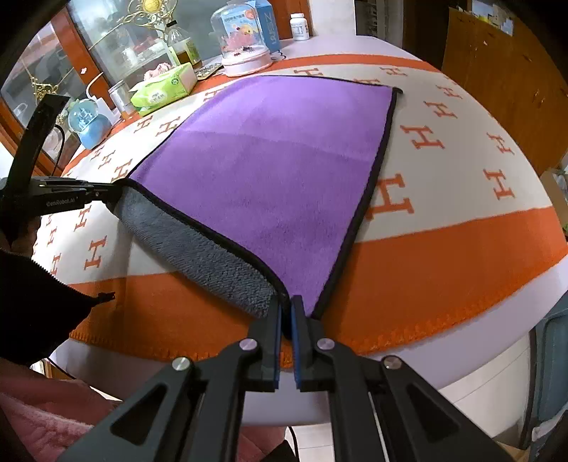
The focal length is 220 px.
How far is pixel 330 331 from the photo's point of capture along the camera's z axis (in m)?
0.138

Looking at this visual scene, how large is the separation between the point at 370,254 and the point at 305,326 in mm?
92

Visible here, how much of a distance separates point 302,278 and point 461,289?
5.18 inches

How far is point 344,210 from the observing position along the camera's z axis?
170 mm

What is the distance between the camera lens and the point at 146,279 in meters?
0.179

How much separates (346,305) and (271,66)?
1.526ft

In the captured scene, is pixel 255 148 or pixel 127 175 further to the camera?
pixel 127 175

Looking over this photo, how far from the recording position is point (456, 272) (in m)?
0.135

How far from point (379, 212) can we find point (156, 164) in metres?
0.278

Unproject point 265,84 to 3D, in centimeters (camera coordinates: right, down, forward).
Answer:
(-3.1, -26.5, 28.8)

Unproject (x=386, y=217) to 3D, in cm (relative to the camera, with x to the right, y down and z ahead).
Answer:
(8.5, -2.3, 16.6)

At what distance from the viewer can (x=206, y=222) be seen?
7.35 inches

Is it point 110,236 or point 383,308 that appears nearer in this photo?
point 383,308

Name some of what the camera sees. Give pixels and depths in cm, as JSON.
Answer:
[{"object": "towel", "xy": [277, 160], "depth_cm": 20.5}]

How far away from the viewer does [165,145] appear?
0.849ft

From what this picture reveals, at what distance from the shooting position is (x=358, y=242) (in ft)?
0.528

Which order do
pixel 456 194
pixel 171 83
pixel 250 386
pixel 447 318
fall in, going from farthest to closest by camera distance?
pixel 171 83
pixel 456 194
pixel 447 318
pixel 250 386

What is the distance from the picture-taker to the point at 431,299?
0.132m
